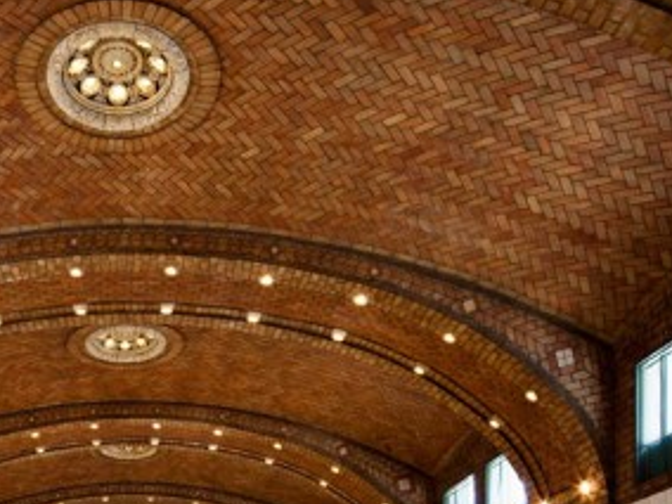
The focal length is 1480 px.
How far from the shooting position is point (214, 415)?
1319 inches

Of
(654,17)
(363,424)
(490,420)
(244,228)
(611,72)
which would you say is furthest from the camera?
(363,424)

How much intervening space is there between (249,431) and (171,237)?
1256cm

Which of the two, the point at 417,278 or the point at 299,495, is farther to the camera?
the point at 299,495

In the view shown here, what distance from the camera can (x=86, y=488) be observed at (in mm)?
43404

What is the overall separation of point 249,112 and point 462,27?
10.4ft

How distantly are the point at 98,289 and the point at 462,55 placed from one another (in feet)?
32.3

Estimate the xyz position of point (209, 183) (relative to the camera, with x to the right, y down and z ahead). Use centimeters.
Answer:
(-171, -92, 2011)

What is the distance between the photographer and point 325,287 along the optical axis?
22009mm

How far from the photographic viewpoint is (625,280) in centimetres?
2089

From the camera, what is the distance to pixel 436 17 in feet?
52.2

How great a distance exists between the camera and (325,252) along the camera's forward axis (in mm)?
21762

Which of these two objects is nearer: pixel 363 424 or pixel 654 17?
pixel 654 17

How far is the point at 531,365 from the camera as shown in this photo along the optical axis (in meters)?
22.4

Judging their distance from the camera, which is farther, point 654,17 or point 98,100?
point 98,100

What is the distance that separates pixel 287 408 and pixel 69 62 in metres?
16.6

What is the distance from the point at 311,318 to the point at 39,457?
15.9 meters

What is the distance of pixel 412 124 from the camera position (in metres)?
17.9

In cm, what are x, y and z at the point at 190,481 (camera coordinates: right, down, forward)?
(-418, 656, 4287)

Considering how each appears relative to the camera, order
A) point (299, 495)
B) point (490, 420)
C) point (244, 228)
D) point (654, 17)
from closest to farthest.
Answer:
1. point (654, 17)
2. point (244, 228)
3. point (490, 420)
4. point (299, 495)

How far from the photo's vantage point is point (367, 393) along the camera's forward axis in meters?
30.0

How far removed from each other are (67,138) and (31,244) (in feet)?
11.1

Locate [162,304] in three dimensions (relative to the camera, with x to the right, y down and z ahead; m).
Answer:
(-2.91, 0.88, 24.88)
